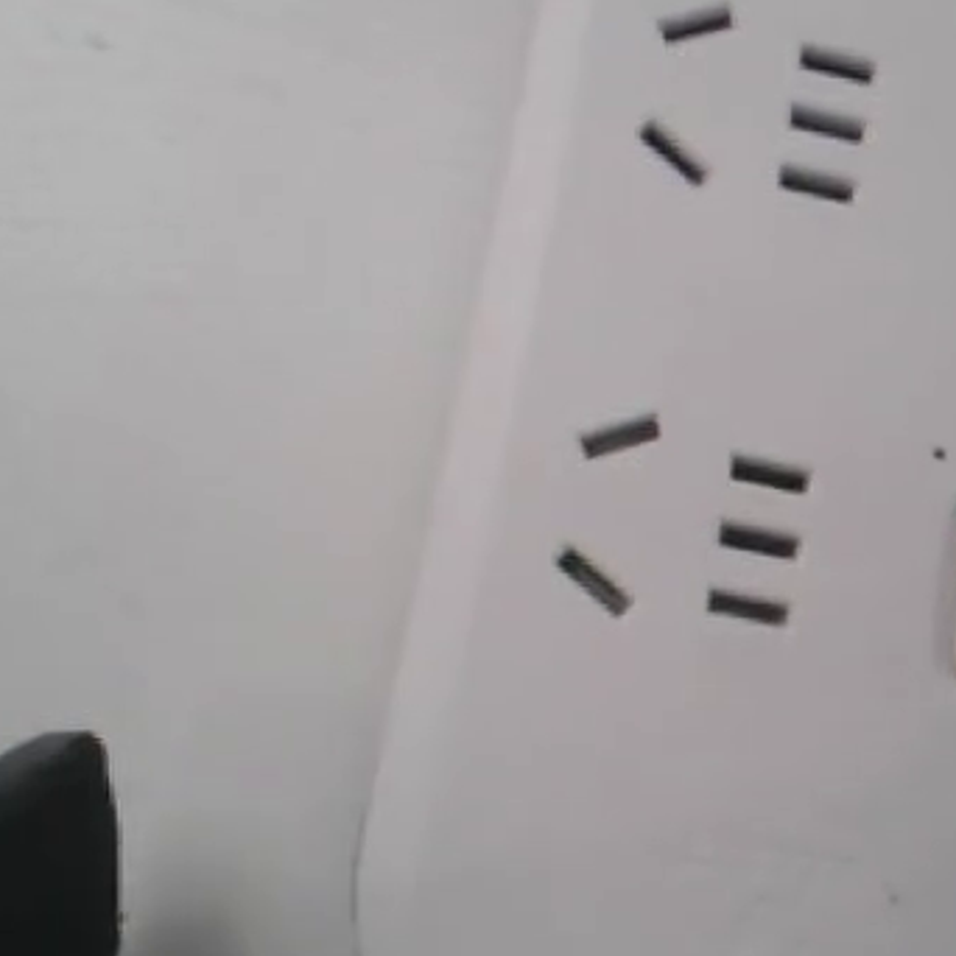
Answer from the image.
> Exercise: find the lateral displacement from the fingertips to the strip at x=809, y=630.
1.4 cm to the right
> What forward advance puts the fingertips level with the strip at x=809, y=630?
1.4 cm
